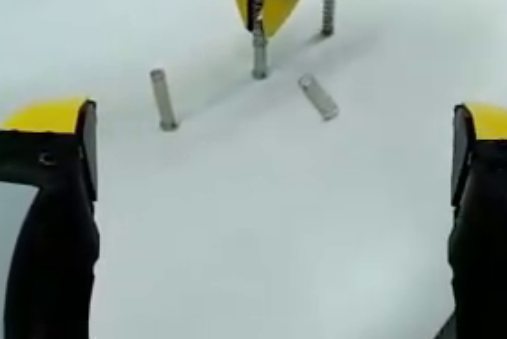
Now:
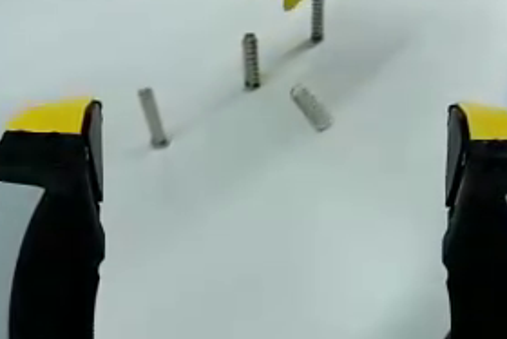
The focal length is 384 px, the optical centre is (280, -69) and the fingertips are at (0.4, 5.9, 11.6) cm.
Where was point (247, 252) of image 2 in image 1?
[250, 235]
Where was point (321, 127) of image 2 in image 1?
[328, 116]
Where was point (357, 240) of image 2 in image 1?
[360, 227]
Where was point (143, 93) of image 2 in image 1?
[155, 74]
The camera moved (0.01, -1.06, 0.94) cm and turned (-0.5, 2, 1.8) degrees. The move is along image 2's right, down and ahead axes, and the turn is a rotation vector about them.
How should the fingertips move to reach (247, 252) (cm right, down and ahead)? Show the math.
Match in image 1: (250, 235)
Lens distortion: too large to triangulate
Estimated depth ≈ 17.7 cm
Right of the camera ≈ -2.1 cm
Down from the camera ≈ 20.1 cm
Offset = (right, down, depth) − fingertips = (-2.1, 20.1, 17.7) − (0.4, 5.9, 11.6) = (-2.5, 14.2, 6.1) cm
Between the fingers? no
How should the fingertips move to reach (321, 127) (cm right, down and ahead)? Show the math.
Match in image 1: (328, 116)
Lens distortion: too large to triangulate
Estimated depth ≈ 28.9 cm
Right of the camera ≈ 3.4 cm
Down from the camera ≈ 16.3 cm
Offset = (right, down, depth) − fingertips = (3.4, 16.3, 28.9) − (0.4, 5.9, 11.6) = (3.0, 10.4, 17.3) cm
Between the fingers? no
